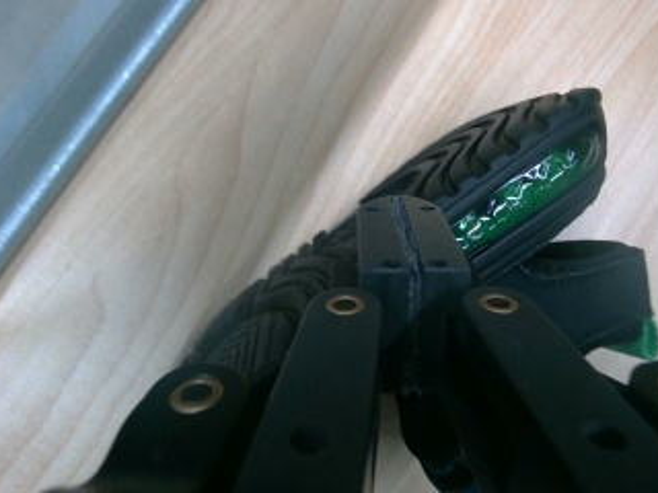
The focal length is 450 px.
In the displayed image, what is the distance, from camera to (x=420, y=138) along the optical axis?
18.3 centimetres

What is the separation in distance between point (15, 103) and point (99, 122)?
0.119 ft

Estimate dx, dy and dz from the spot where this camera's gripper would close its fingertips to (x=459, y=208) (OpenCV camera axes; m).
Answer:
(0.023, -0.006, 0.016)

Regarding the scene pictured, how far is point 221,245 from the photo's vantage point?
182mm

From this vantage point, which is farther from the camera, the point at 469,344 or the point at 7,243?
the point at 7,243

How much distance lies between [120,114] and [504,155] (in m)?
0.15

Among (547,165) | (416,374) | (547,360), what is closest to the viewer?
(547,360)

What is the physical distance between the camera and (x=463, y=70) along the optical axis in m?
0.18

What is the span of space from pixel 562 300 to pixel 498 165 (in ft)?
0.14

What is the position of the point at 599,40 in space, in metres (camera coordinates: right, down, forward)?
(0.117, -0.090, 0.184)

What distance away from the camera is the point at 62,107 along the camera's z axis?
0.19 m

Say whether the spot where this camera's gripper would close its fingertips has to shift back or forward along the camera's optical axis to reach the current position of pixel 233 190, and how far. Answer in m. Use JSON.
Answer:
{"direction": "forward", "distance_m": 0.077}

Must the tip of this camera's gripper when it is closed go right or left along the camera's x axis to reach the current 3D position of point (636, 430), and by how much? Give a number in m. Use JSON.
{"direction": "right", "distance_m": 0.022}

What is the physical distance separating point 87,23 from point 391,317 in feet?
0.63

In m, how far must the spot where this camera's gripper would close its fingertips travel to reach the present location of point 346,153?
0.08

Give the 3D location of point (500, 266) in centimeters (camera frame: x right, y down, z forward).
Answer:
(4.8, 0.6, 12.2)

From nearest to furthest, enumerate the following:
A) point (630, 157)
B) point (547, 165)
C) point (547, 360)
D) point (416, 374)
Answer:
point (547, 360)
point (416, 374)
point (547, 165)
point (630, 157)

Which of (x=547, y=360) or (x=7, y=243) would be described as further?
(x=7, y=243)

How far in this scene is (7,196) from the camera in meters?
0.19

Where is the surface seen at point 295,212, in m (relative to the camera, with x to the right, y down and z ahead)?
(-0.013, -0.014, 0.182)

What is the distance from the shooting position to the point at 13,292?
184 mm

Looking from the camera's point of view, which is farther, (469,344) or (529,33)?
(529,33)

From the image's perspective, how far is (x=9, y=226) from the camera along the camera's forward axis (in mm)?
185

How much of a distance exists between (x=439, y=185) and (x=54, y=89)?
16.5 centimetres

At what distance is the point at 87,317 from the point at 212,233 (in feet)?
0.19

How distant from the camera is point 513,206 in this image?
0.12m

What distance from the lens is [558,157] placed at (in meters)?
0.13
